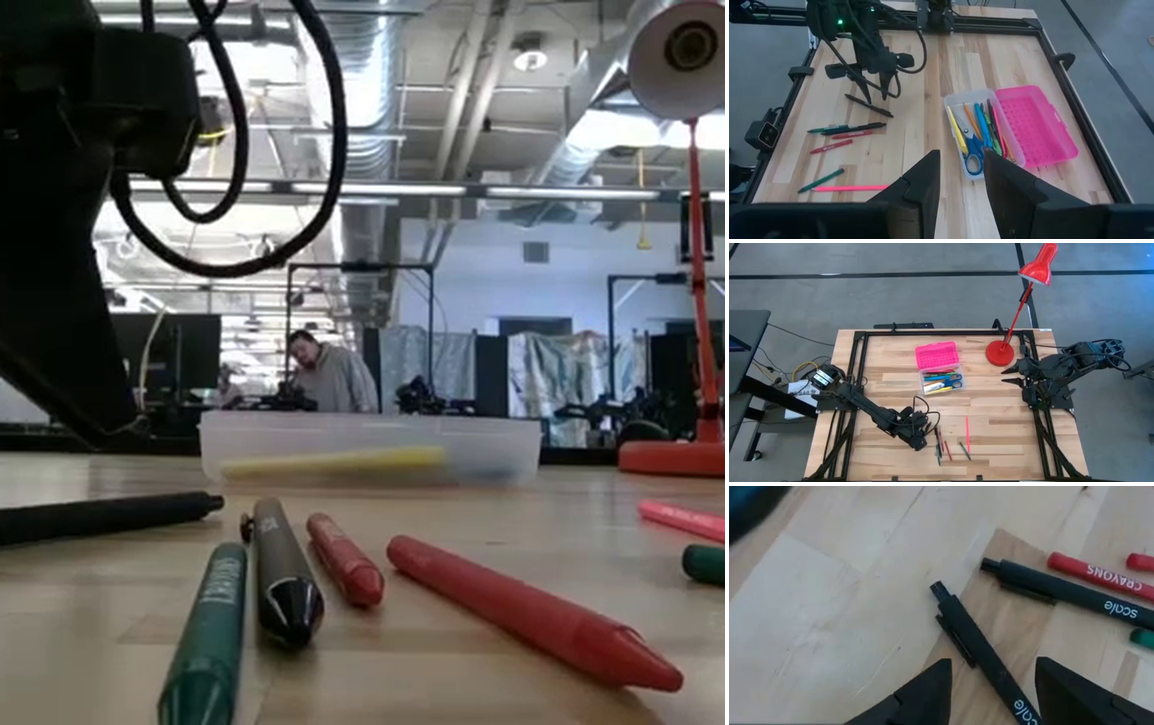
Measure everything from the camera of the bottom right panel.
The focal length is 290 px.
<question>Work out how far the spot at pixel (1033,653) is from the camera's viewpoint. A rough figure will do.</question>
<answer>0.14 m</answer>
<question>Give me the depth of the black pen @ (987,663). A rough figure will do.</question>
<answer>0.13 m</answer>
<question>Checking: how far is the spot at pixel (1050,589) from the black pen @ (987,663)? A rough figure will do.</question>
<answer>0.05 m</answer>
